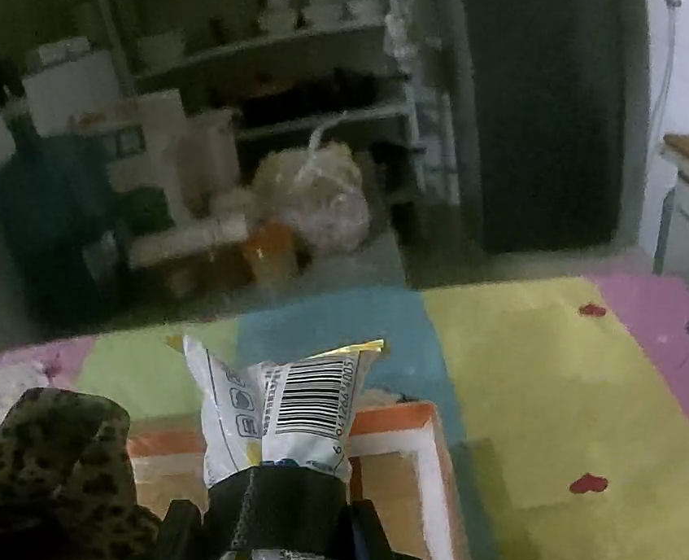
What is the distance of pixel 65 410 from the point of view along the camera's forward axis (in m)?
0.138

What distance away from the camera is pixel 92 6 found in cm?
150.1

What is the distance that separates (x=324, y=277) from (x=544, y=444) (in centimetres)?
74.1

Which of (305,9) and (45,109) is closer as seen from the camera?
(45,109)

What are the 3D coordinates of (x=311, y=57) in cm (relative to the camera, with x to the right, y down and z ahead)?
(-10.5, -90.2, 187.7)

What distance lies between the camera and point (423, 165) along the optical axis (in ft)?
6.458

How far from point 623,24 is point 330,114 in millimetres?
1174

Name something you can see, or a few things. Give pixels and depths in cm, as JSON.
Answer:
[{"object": "white-and-yellow snack packet", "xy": [287, 422], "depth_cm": 11.5}, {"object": "pastel patchwork cover", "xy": [572, 414], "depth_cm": 24.0}]

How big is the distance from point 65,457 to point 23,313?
3.284ft

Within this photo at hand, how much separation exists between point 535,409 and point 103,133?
3.886 ft

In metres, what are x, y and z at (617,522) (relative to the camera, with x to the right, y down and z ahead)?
(0.127, 0.099, 0.182)

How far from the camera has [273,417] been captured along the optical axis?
11.7 cm

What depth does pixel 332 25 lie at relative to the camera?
163.2 centimetres

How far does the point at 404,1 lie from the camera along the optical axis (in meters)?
1.563

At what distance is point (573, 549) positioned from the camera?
0.175m

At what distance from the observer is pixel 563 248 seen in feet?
6.328

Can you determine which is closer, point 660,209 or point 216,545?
point 216,545

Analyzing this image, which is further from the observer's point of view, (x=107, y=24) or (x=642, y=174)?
(x=642, y=174)
